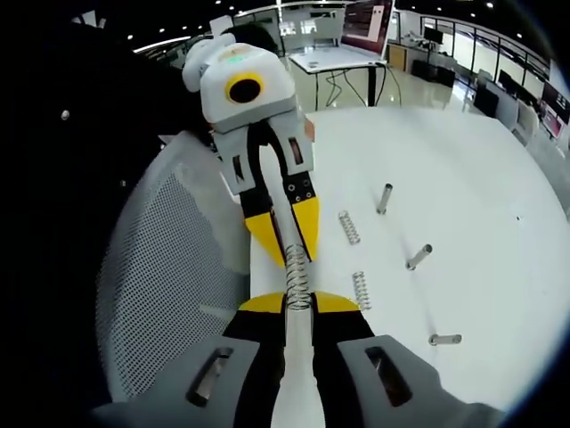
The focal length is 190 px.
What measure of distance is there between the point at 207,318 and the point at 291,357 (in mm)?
119

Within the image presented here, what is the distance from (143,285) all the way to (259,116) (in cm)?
21.2

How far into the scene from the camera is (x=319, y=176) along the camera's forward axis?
1.152ft

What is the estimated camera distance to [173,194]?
0.218 meters

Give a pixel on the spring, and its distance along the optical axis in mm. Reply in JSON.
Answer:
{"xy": [296, 270], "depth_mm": 131}

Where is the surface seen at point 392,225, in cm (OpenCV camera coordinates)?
(15.6, 2.1, 26.4)

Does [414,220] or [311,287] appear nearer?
[311,287]

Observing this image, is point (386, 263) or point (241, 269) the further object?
point (241, 269)

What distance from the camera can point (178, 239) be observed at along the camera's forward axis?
21.0 centimetres

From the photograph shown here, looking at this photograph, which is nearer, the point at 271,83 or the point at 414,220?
the point at 271,83

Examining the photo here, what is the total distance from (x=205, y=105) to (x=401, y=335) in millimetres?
313

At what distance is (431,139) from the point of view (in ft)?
1.232

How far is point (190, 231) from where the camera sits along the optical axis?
230 millimetres

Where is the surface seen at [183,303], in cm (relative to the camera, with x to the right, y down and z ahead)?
(-13.5, 11.4, 18.5)

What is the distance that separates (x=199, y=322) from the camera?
19.0 centimetres

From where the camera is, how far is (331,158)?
1.234 feet

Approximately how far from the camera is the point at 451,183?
0.287 metres

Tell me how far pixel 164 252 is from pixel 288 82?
22.2 cm
